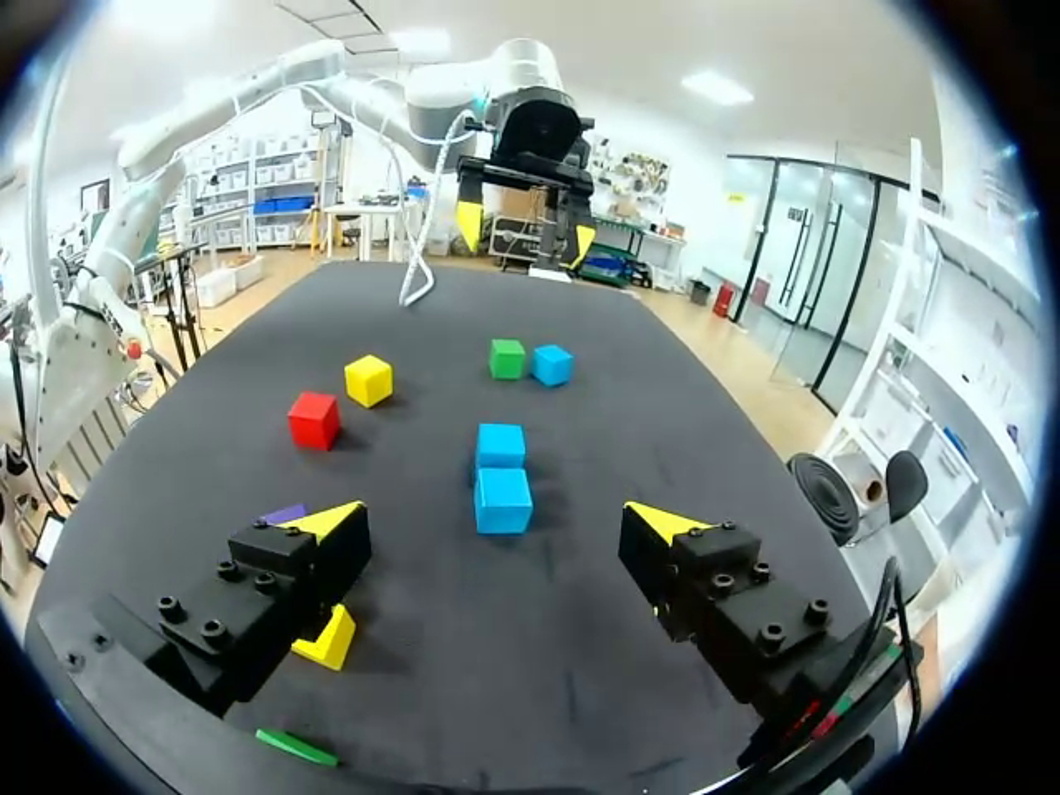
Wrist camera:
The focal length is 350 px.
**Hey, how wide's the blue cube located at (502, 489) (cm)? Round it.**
About 3 centimetres across.

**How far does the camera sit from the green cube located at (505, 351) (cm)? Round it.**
Its depth is about 35 centimetres.

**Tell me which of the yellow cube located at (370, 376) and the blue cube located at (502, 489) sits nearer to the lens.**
The blue cube is in front.

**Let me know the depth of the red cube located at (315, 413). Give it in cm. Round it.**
About 22 centimetres.

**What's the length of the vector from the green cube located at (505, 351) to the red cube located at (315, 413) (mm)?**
Roughly 193 millimetres.

